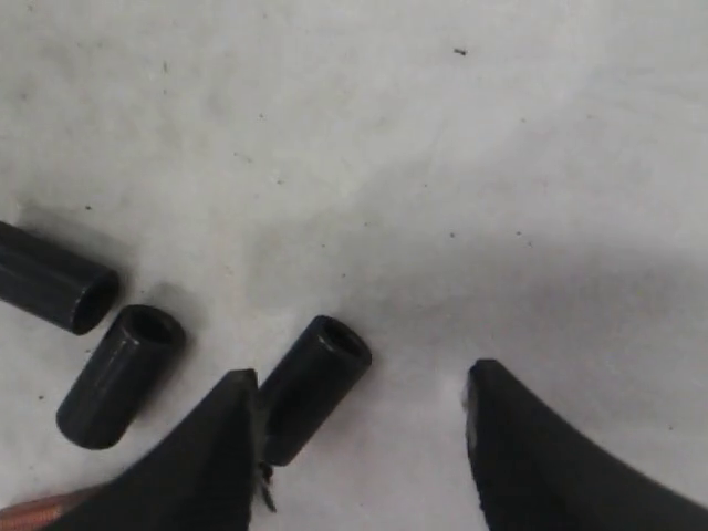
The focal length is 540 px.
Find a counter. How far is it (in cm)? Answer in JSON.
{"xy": [443, 144], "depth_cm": 12.9}
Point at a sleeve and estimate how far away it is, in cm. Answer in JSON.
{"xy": [315, 382], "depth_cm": 12.9}
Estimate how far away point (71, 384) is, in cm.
15.2
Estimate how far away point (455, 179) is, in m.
0.130
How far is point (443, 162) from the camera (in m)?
0.129
